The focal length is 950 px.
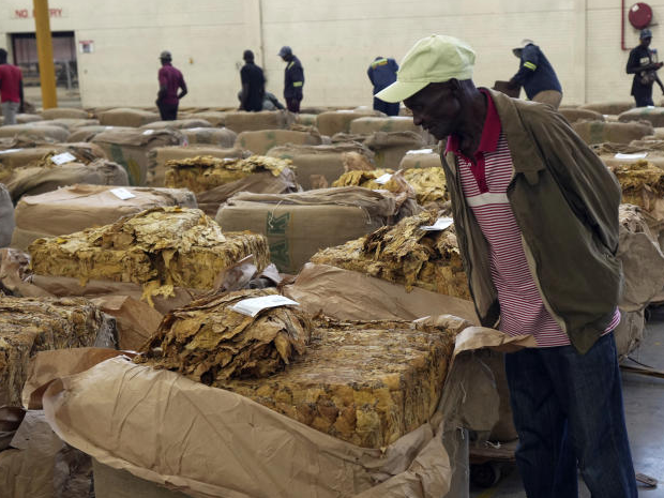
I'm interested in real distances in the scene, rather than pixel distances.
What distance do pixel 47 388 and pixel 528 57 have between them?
708 cm

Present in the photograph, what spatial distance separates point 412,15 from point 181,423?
61.1 ft

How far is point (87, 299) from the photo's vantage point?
359 centimetres

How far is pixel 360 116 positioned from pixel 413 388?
9792 millimetres

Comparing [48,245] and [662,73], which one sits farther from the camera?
[662,73]

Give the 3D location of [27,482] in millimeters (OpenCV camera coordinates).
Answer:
(-879, 675, 2768)

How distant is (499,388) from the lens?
3.47 m

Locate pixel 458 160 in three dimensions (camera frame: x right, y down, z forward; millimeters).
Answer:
(336, -235, 2508)

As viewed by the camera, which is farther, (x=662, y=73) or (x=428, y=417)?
(x=662, y=73)

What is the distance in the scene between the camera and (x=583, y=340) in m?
2.39

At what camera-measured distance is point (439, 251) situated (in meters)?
3.59

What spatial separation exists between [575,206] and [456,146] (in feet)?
1.13

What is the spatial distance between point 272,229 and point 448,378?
2.40 meters

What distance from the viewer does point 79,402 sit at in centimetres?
243

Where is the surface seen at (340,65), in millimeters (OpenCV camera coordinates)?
(182, -4021, 20981)

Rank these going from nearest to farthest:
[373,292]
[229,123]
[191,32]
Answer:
[373,292], [229,123], [191,32]

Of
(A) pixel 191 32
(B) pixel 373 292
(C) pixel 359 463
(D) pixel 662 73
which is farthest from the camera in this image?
(A) pixel 191 32

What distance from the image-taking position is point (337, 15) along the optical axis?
2072cm

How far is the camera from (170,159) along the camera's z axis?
24.0 ft

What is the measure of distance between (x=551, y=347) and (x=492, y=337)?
6.5 inches

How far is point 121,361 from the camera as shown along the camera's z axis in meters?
2.55

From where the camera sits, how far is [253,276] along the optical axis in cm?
393

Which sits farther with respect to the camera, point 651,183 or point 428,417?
point 651,183
